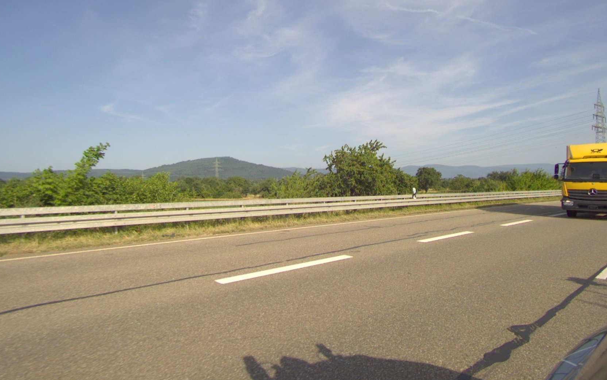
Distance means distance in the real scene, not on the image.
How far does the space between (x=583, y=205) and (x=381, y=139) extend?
72.2ft

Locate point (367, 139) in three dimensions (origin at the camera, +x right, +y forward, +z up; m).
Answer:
(6.75, 38.82, 5.18)

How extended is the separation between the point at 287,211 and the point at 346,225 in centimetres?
215

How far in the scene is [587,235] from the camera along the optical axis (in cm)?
1077

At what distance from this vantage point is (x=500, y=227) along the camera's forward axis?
41.2 feet

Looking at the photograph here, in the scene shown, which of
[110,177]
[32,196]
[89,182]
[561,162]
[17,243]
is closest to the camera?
[17,243]

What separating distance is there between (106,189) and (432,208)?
15550 millimetres

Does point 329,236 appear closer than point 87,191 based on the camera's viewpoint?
Yes

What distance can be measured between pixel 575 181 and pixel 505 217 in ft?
13.4

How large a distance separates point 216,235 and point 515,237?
323 inches

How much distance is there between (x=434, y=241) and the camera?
9.34 metres

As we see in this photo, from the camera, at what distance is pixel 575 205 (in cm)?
1683

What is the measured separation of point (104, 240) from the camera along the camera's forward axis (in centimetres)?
841

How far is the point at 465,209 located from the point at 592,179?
17.7 ft

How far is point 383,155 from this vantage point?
36.0m

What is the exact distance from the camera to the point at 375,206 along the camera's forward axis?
17.3 metres

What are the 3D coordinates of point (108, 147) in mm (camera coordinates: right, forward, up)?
(-6887, 12333, 1447)

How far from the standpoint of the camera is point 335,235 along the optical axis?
9.97m

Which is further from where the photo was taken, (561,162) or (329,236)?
(561,162)

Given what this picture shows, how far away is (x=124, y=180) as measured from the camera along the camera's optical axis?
14808 millimetres

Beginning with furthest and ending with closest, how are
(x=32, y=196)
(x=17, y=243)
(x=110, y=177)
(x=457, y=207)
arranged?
(x=457, y=207) > (x=110, y=177) > (x=32, y=196) > (x=17, y=243)

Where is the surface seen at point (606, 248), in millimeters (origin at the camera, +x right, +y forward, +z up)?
(6717, 8526, -1250)

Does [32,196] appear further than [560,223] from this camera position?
No
